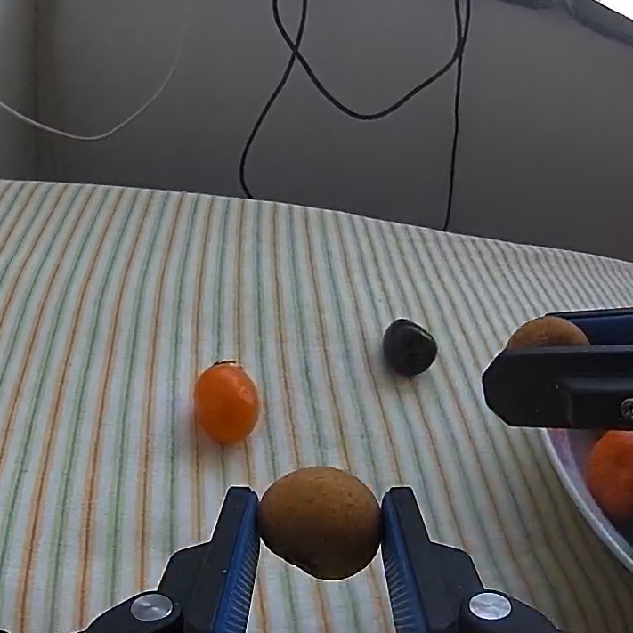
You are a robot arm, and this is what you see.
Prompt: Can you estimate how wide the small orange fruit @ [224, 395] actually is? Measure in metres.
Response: 0.024 metres

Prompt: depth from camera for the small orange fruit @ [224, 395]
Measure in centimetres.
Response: 19.2 centimetres

